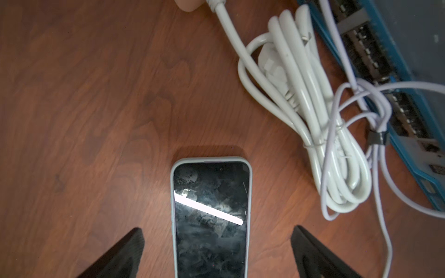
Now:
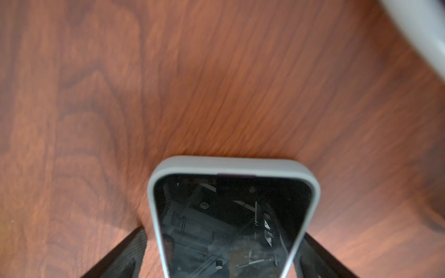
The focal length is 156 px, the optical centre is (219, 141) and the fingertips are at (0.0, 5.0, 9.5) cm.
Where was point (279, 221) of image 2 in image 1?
[237, 188]
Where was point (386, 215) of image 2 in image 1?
[295, 186]
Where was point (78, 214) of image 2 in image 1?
[119, 205]
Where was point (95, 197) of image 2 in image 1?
[133, 190]
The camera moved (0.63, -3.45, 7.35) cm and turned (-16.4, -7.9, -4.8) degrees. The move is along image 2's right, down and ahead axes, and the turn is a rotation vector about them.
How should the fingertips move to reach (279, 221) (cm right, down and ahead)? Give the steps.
Match in image 1: (237, 188)
Lens distortion: small
Without the rotation = (237, 188) rotated by (16.4, 7.9, 4.8) degrees = (256, 145)
Disparity in y = 145 - 221 = -76 px
Pixels from centre = 145 - 141 = 4 px
Depth = (focal length × move down - pixels from centre × move ahead) / disparity = (156 × (-3.45) - 4 × 7.35) / (-76) = (-538.2 - 29.4) / (-76) = -567.6 / (-76) = 7.5 cm
Right of the camera ≈ 2.9 cm
Down from the camera ≈ 3.6 cm
Offset = (right, down, depth) - fingertips = (2.9, 3.6, 7.5) - (0.0, 5.0, 9.5) = (2.9, -1.4, -2.0) cm
Between the fingers? no
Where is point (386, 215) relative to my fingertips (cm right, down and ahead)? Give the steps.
Match in image 1: (295, 186)
Lens distortion: small
Without the rotation = (295, 186) rotated by (16.4, 7.9, 4.8) degrees = (317, 149)
Disparity in x = 317 - 386 = -69 px
Pixels from centre = 317 - 219 = 98 px
Depth = (focal length × move right - pixels from centre × move ahead) / disparity = (156 × 0.63 - 98 × 7.35) / (-69) = (98.28 - 720.3) / (-69) = -622.02 / (-69) = 9.0 cm
Right of the camera ≈ 9.7 cm
Down from the camera ≈ 4.0 cm
Offset = (right, down, depth) - fingertips = (9.7, 4.0, 9.0) - (0.0, 5.0, 9.5) = (9.7, -1.0, -0.5) cm
Between the fingers? no
